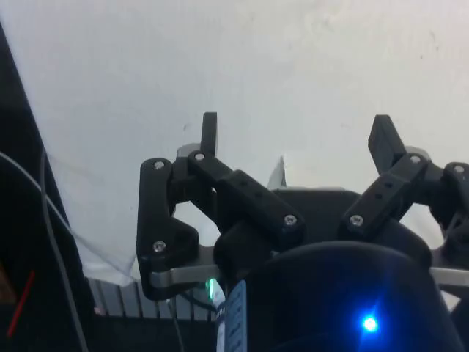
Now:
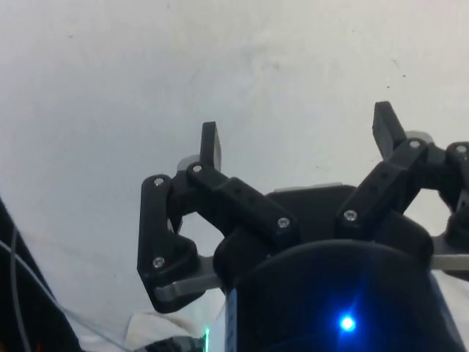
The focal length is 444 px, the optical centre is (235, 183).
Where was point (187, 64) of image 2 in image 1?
[242, 11]
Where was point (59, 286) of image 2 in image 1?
[76, 213]
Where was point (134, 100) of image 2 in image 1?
[185, 40]
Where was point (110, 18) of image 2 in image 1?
out of view
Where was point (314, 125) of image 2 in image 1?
[347, 84]
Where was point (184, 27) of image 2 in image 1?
out of view
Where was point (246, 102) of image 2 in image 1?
[290, 54]
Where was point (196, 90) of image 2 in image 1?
[245, 37]
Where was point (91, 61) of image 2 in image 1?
out of view
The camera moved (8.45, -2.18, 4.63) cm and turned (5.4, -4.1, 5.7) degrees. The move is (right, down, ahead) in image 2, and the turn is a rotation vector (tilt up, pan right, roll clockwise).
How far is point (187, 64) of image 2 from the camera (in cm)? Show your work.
Match in image 1: (242, 11)
Lens distortion: small
With the camera's turn undone = (242, 11) rotated by (-5.4, 4.1, -5.7) degrees = (259, 56)
Parallax in x = 259 - 187 = 72 px
Pixels from centre = 259 - 235 = 24 px
Depth = (focal length * move right - pixels from centre * move ahead) / parallax = (444 * 8.45 - 24 * 4.63) / 72 = (3751.8 - 111.12) / 72 = 3640.68 / 72 = 50.6 cm
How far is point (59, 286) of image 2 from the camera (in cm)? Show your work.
Match in image 1: (76, 213)
Lens distortion: small
With the camera's turn undone = (76, 213) rotated by (-5.4, 4.1, -5.7) degrees = (115, 268)
Parallax in x = 115 - 59 = 56 px
Pixels from centre = 115 - 235 = -120 px
Depth = (focal length * move right - pixels from centre * move ahead) / parallax = (444 * 8.45 - (-120) * 4.63) / 56 = (3751.8 - (-555.6)) / 56 = 4307.4 / 56 = 76.9 cm
